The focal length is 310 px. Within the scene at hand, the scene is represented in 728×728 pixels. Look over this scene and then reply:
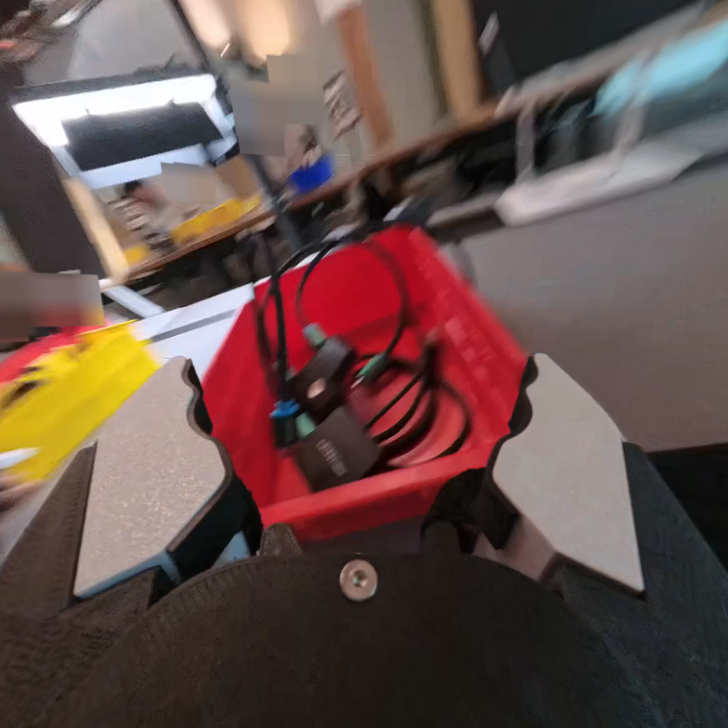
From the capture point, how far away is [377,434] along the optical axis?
275 millimetres

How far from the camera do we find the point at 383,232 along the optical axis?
1.210 ft

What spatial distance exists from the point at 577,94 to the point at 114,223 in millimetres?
2746

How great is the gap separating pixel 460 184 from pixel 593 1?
1628 mm

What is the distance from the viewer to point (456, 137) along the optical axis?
4.997ft

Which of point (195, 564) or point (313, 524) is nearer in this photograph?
point (195, 564)

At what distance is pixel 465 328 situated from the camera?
233 millimetres

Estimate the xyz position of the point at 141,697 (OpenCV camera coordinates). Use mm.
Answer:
(-28, 41, 38)

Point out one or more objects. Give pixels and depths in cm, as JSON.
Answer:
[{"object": "red bin", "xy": [364, 507], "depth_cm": 18.6}, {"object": "black HDMI switch", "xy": [336, 448], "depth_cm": 23.6}, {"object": "yellow bin", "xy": [50, 399], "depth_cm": 44.6}]

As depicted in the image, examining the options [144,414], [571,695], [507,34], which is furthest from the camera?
[507,34]

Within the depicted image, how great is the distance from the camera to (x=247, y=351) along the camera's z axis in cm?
32.0

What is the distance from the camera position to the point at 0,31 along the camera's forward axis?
3072mm

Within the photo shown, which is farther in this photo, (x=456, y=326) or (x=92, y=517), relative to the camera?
(x=456, y=326)

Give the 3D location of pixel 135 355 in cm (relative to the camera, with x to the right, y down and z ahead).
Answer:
(-39.4, -1.5, 53.7)

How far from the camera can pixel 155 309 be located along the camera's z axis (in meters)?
0.87

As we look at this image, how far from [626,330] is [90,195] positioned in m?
0.99

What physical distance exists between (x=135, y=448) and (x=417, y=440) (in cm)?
20.9

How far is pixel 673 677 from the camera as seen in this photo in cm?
4.3
